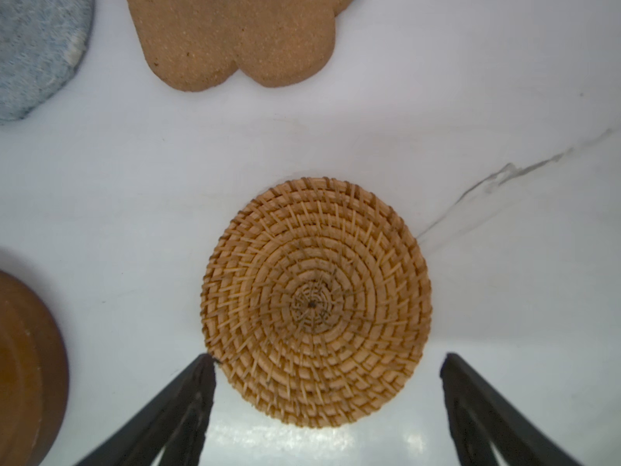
To put the tan flower-shaped coaster located at (202, 39) at the image centre by sliding the object itself, should it move right or left?
[a] left [b] right
-> [b] right
Suppose the tan flower-shaped coaster located at (202, 39) gets nudged to the right in the picture; would it end up more centred?
[a] no [b] yes
-> [b] yes
